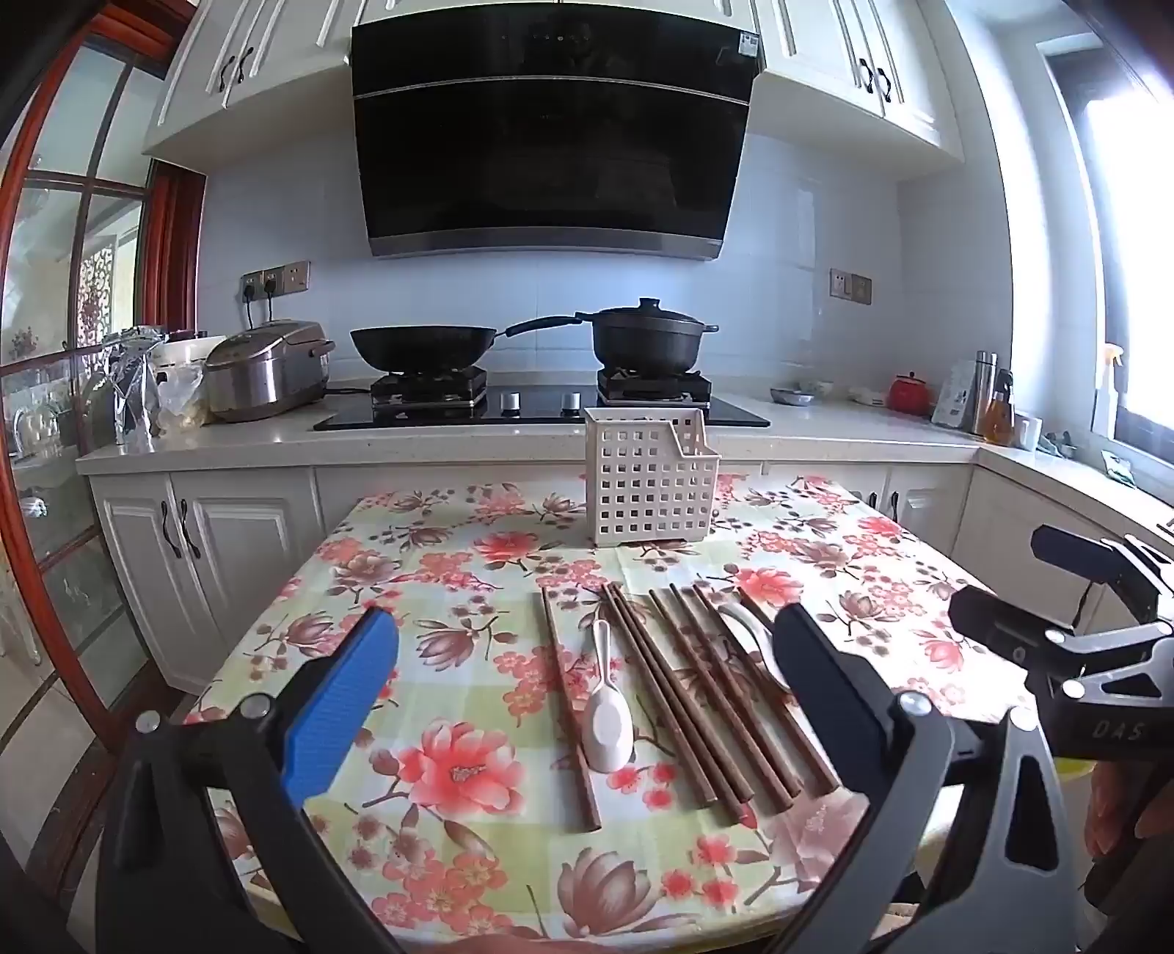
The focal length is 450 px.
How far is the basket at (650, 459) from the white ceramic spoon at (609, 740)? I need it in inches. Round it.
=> Estimated: 12 in.
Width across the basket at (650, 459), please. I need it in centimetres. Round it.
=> Something like 15 cm.
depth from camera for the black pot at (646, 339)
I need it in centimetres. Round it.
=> I'd estimate 82 cm.
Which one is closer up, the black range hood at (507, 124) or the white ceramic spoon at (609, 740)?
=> Pretty sure it's the white ceramic spoon.
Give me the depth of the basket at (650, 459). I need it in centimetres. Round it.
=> Its depth is about 49 cm.
